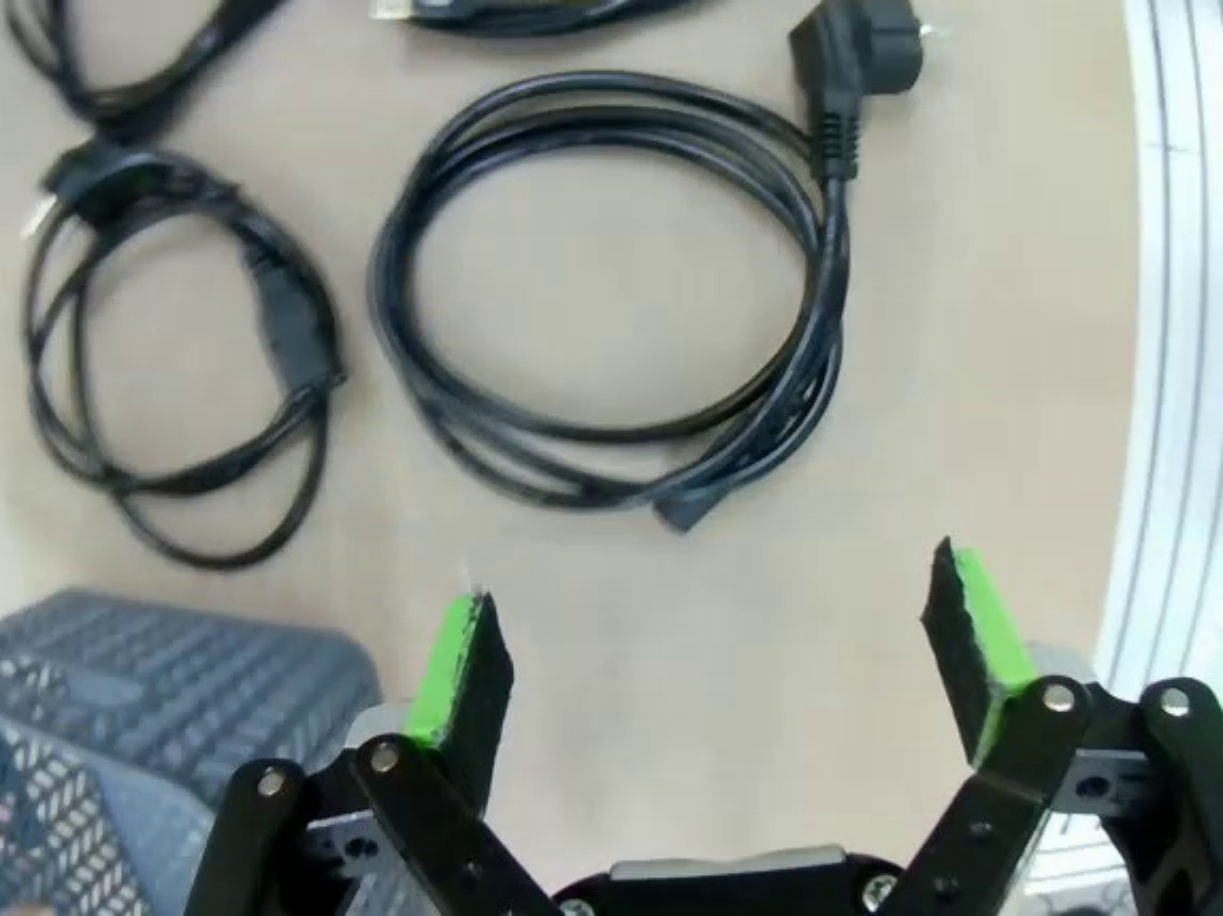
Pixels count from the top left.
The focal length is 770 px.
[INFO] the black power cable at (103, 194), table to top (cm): 4
